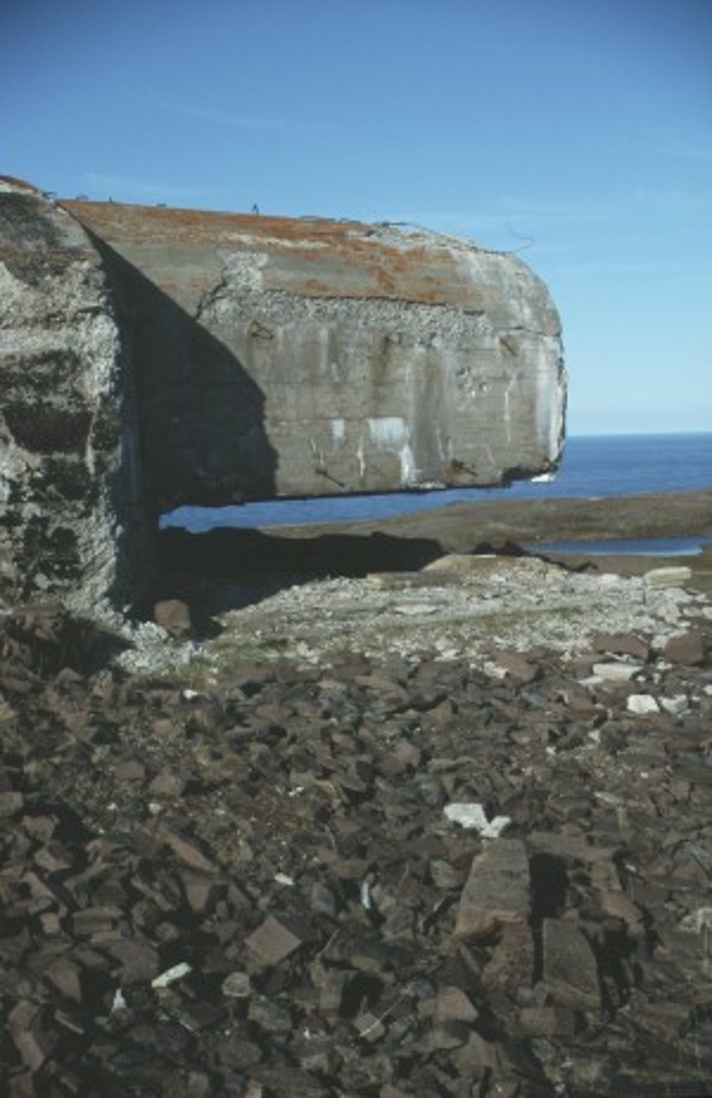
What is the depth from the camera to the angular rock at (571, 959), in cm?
317.8
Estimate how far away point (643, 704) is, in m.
5.562
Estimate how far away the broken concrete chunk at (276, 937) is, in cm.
329.5
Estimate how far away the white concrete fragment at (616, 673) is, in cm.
609.6
